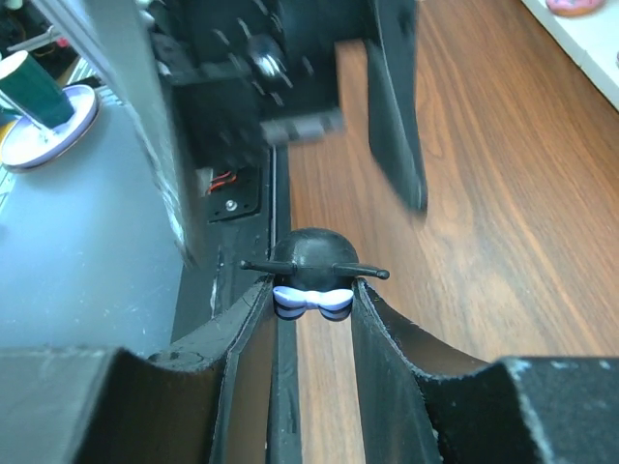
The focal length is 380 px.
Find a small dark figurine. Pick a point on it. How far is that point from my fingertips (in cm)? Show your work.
Where the fingertips would meet: at (313, 283), depth ≈ 14.9 cm
Small dark figurine: at (314, 266), depth ≈ 13.8 cm
Forward = object depth − fingertip depth = 13.8 − 14.9 = -1.1 cm
Right of the fingertips ≈ 0.1 cm
Down from the fingertips ≈ -0.8 cm
Total distance = √(forward² + right² + down²) = √((-1.1)² + 0.1² + (-0.8)²) = 1.4 cm
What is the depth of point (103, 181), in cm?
59.4
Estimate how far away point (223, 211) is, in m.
0.472
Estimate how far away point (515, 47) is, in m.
0.481
